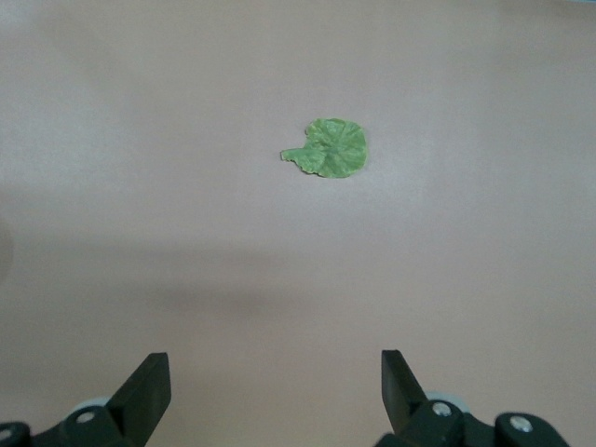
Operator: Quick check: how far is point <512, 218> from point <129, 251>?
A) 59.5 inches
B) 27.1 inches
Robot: B
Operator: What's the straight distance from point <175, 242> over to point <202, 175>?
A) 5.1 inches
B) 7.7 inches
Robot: A
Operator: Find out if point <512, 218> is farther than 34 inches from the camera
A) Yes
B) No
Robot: B
